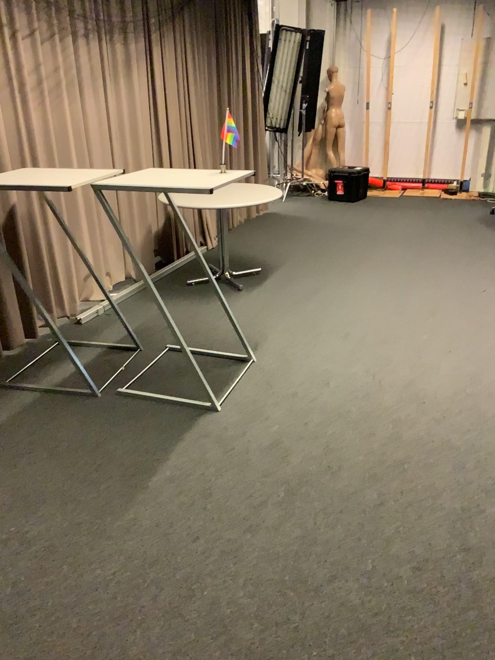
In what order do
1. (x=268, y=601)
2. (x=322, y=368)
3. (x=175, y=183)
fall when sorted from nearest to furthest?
1. (x=268, y=601)
2. (x=175, y=183)
3. (x=322, y=368)

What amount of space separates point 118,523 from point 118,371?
1234mm

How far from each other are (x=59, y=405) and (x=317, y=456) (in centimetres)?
136

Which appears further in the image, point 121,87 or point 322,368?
point 121,87

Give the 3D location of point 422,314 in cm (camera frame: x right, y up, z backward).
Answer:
(124, 6, -386)

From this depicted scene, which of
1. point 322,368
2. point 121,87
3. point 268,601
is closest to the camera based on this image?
point 268,601

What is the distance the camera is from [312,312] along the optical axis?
3.92 meters

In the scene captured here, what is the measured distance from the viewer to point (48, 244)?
3621 millimetres

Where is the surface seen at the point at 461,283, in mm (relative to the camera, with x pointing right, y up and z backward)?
(1735, 316, -4422)

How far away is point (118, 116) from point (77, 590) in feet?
11.3

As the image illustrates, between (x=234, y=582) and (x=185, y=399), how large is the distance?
1.20 m

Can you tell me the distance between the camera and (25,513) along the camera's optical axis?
6.87 ft

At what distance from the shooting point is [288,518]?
6.72ft

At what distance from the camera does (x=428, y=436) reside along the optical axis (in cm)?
251

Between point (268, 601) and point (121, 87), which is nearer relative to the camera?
point (268, 601)

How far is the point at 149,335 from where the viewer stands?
11.8 ft

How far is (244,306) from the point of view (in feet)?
13.3

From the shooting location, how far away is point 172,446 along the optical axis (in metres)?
2.49

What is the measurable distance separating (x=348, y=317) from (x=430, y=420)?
1315 millimetres

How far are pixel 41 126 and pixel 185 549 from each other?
8.97 ft

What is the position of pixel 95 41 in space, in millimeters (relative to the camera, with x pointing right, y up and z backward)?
(-1051, 1960, -3816)

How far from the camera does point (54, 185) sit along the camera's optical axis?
295 centimetres

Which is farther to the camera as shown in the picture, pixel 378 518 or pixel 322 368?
pixel 322 368
